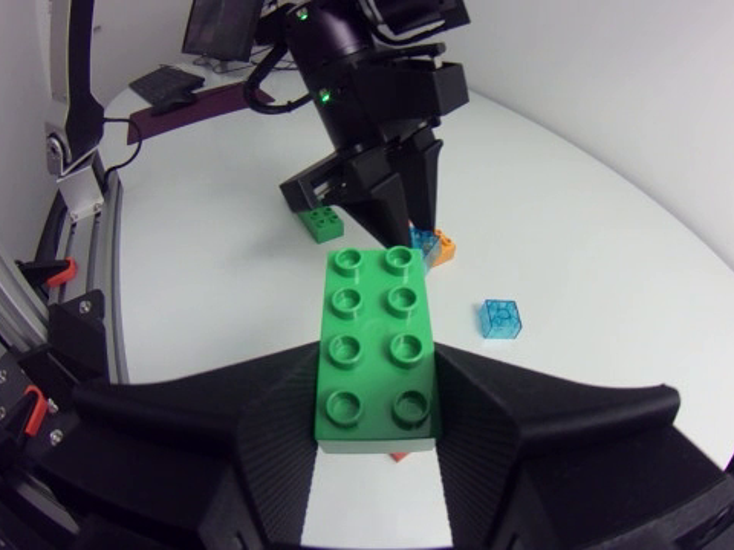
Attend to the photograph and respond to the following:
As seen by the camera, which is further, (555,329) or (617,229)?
(617,229)

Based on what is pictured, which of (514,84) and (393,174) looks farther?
(514,84)

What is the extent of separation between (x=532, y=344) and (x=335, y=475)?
0.685 ft

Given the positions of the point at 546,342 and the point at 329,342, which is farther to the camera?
the point at 546,342

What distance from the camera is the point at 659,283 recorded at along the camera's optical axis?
0.36 metres

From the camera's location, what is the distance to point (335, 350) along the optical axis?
100 mm

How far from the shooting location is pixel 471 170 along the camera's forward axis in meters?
0.51

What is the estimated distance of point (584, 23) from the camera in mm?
486

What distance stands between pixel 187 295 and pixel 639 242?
2.016 feet

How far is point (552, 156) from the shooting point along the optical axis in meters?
0.59

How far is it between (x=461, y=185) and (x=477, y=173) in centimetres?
5.7

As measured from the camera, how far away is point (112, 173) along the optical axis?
0.41 m

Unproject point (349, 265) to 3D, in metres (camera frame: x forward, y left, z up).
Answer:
(0.122, 0.006, 0.003)

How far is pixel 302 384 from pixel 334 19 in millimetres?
208

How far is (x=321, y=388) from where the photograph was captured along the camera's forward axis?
0.10 meters

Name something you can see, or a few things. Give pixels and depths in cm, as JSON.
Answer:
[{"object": "green brick", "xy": [376, 324], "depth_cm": 10.5}]

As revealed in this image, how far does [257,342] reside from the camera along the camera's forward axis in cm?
28.7

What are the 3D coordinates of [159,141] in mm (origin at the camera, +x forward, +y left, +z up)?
(566, 415, 258)
